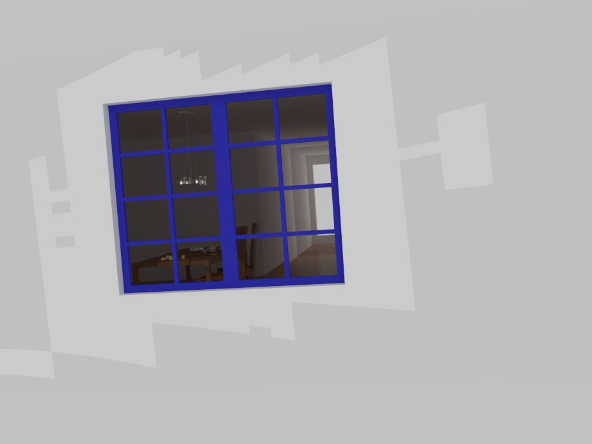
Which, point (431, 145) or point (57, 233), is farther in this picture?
point (57, 233)

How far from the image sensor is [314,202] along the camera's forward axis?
1595cm

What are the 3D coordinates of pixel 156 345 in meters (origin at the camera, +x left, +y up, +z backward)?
(1.04, -0.92, -4.26)

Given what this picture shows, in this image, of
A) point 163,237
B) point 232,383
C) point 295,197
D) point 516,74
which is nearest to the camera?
point 516,74

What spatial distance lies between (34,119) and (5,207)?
0.71 metres

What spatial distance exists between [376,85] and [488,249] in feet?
4.49

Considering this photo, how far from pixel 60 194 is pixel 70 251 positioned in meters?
0.43

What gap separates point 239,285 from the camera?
166 inches

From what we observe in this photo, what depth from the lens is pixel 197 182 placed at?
6.98 metres

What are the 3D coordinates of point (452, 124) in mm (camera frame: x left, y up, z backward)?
(-1064, 665, -3860)

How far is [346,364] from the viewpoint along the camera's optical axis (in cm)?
405

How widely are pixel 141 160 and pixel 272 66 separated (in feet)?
20.2

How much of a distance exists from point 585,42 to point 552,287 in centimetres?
163

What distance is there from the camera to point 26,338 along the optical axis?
441 cm

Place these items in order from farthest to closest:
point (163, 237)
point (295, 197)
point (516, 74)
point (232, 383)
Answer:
point (295, 197)
point (163, 237)
point (232, 383)
point (516, 74)

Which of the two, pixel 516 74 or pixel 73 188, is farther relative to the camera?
pixel 73 188

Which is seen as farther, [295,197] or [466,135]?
[295,197]

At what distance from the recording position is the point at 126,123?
7595 millimetres

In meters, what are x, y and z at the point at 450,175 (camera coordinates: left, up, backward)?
(-1.06, 0.32, -3.88)

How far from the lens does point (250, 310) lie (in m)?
4.14

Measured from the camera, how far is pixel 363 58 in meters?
3.92

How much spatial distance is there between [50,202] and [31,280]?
2.05 feet

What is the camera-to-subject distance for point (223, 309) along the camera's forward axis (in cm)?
417
